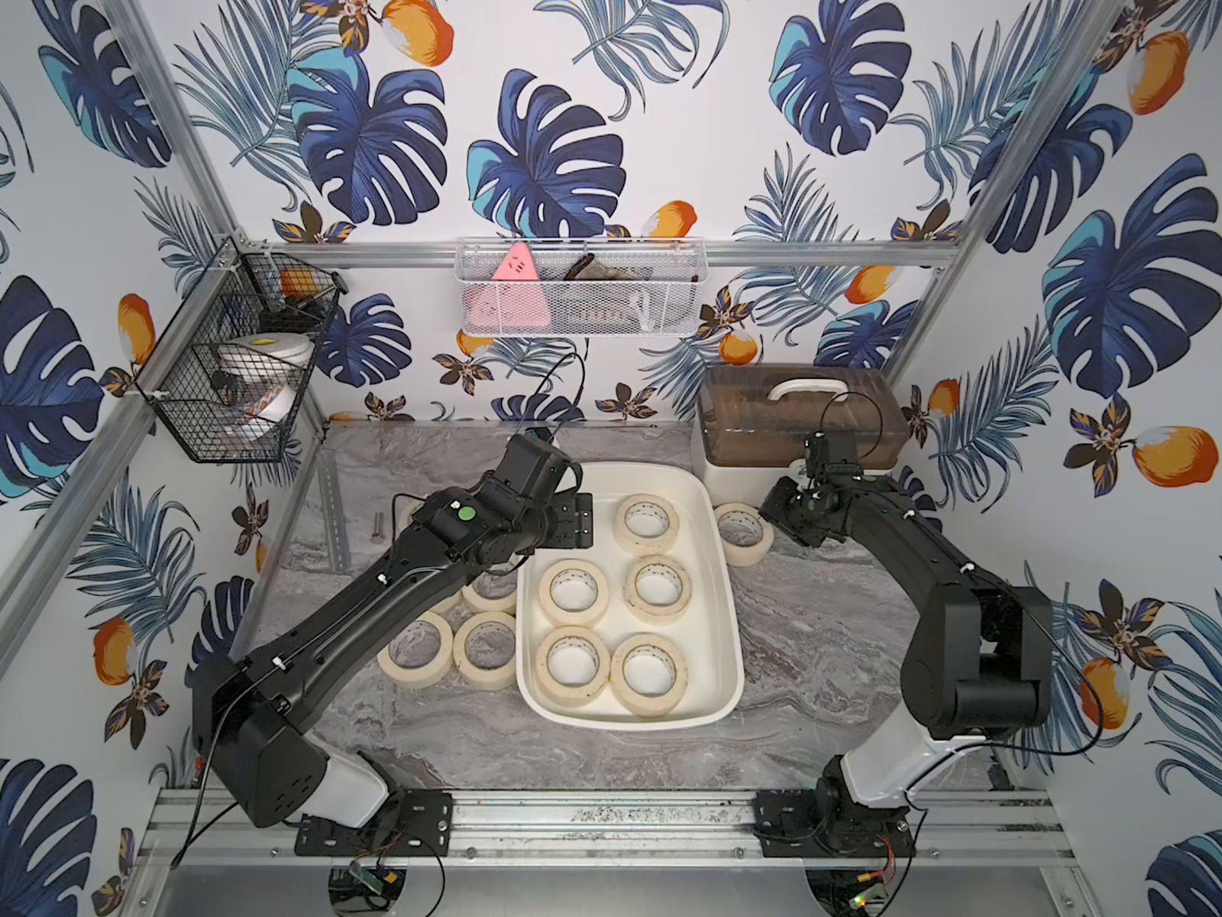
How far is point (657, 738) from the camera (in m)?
0.829
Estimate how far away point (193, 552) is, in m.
0.864
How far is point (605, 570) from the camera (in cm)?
98.8
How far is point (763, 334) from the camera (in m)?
1.093
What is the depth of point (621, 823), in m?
0.767
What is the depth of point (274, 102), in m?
0.793
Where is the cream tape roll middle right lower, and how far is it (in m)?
(657, 589), 0.975 m
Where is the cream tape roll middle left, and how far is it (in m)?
(573, 591), 0.973 m
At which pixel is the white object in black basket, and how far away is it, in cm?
(253, 372), 82.3 cm
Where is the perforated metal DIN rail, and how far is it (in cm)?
(328, 464), 117.7 cm
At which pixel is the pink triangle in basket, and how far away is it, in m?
(515, 299), 0.899 m
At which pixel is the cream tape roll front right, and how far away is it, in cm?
(637, 704), 83.3 cm
